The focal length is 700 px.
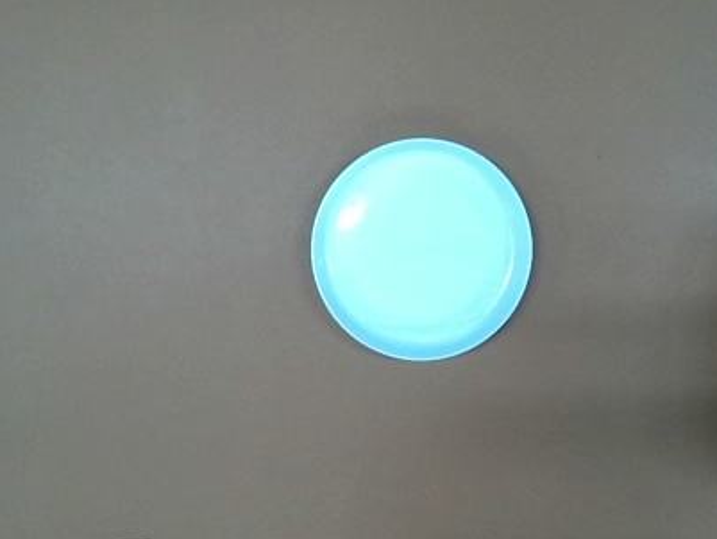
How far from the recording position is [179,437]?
62.3 centimetres

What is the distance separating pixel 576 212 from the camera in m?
0.588

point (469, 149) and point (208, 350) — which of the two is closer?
point (469, 149)

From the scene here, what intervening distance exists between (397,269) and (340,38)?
0.656 feet

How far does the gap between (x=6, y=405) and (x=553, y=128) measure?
0.542 metres

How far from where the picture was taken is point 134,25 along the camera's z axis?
0.616 meters

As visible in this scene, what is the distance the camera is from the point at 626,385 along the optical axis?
0.587 m

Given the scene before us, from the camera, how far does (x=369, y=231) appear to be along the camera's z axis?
59.8 centimetres

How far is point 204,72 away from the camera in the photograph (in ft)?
2.006

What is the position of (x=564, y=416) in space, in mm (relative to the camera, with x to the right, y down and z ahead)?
(181, 129, 593)

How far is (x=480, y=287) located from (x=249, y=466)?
0.853 ft

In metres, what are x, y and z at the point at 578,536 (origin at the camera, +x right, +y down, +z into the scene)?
(0.197, 0.239, 0.594)

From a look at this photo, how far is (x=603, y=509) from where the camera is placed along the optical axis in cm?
59.1

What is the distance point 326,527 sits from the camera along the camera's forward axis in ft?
2.013

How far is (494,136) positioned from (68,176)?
36.9 centimetres

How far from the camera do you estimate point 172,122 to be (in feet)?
2.018

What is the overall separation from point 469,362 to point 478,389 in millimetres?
25

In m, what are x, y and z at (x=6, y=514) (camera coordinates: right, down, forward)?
(-0.323, 0.226, 0.639)

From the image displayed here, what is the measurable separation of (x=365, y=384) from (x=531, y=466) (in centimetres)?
16.5
